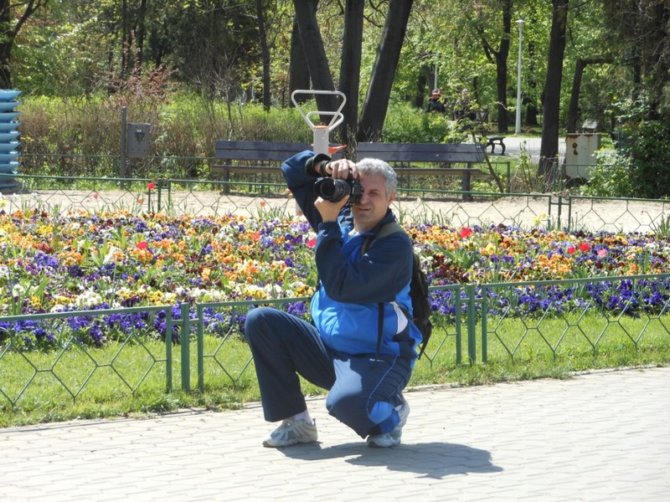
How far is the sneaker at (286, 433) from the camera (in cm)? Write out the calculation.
Opposite edges: (263, 441), (317, 433)
Real size across the line of sight ~ 21.6 cm
Size in pixels = sqrt((317 - 263)**2 + (441 - 433)**2) = 55 px
Focal length ~ 2460 px
Depth = focal length * real size / size in pixels = 2460 * 21.6 / 55 = 966.1 cm
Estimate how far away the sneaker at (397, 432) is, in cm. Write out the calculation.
Opposite edges: (407, 401), (369, 446)
Real size across the line of sight ~ 23.2 cm
Size in pixels = sqrt((407 - 369)**2 + (446 - 401)**2) = 59 px
Depth = focal length * real size / size in pixels = 2460 * 23.2 / 59 = 967.3 cm
